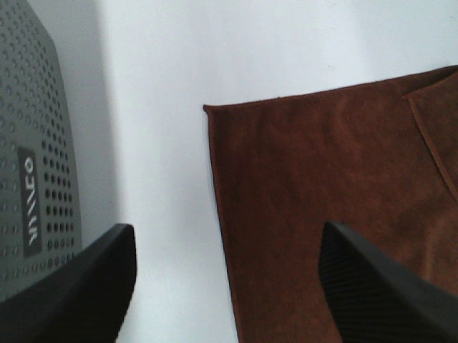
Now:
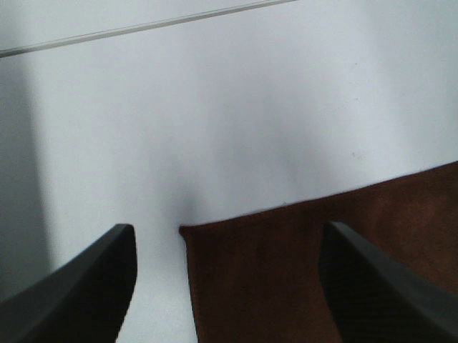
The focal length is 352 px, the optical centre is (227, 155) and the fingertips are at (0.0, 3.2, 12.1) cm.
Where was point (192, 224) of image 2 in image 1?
[212, 104]
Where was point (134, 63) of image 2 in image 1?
out of view
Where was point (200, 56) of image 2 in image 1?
out of view
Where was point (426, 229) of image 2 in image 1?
[376, 118]
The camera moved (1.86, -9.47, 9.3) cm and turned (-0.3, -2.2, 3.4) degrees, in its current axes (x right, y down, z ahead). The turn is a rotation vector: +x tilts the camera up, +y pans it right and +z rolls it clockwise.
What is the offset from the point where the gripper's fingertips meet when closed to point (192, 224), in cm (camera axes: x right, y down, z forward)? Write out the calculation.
Match in image 1: (212, 104)
Lens distortion: small
Corrected for the turn = (212, 104) rotated by (0.3, 2.2, -3.4) degrees = (222, 103)
Shift in y = 103 - 224 = -121 px
Pixels from centre = 103 - 155 = -52 px
Depth = (focal length · move down - pixels from centre · move ahead) / shift = (352 · (-9.47) - (-52) · 9.3) / (-121) = (-3333.44 - (-483.6)) / (-121) = -2849.84 / (-121) = 23.6 cm
Right of the camera = (x - centre x) · depth / focal length = (192 - 227) · 23.6 / 352 = -2.3 cm
Down from the camera = (y - centre y) · depth / focal length = (224 - 155) · 23.6 / 352 = 4.6 cm
From the fingertips = (right, down, depth) - fingertips = (-2.3, 4.6, 23.6) - (0.0, 3.2, 12.1) = (-2.3, 1.4, 11.5) cm
Would closing now pinch that exact spot? no
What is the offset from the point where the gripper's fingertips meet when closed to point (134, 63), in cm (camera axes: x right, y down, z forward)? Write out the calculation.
Match in image 1: out of view, so can't triangulate
Estimated depth ≈ 25.7 cm
Right of the camera = (x - centre x) · depth / focal length = (134 - 227) · 25.7 / 352 = -6.8 cm
Down from the camera = (y - centre y) · depth / focal length = (63 - 155) · 25.7 / 352 = -6.7 cm
From the fingertips = (right, down, depth) - fingertips = (-6.8, -6.7, 25.7) - (0.0, 3.2, 12.1) = (-6.8, -9.9, 13.6) cm
Would closing now pinch that exact spot? no
